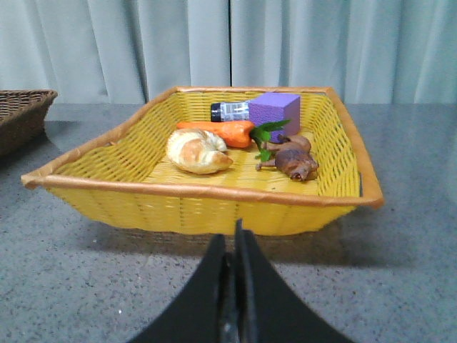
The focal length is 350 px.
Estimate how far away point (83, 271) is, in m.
0.308
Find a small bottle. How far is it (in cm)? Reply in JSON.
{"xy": [223, 111], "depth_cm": 56.7}
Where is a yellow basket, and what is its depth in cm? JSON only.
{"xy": [115, 171], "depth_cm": 40.1}
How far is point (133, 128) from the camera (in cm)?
48.4
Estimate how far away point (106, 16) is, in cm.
72.1
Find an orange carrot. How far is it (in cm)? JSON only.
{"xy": [233, 132], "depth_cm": 50.3}
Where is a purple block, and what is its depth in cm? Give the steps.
Location: (272, 106)
Edge pixels: (249, 117), (299, 117)
Apparent size = 299 - 249 = 50 px
Real size: about 7.9 cm
Distance = focal length * real size / apparent size = 350 * 7.9 / 50 = 55.3 cm
